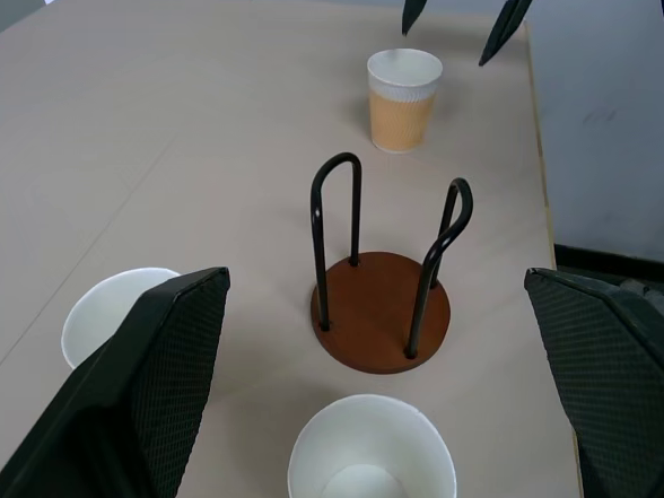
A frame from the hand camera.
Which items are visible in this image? Paper cup, brown stand with black loops, two white vessels, table, black gripper fingers, dark pointed tips.
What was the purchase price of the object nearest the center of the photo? Cannot be determined from the photo.
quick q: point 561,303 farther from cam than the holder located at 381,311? no
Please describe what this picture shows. A pale tabletop is seen between black gripper fingers, with a round brown stand bearing two black loops, a paper cup with a tan sleeve, and two white round vessels, while dark pointed tips appear at the top edge.
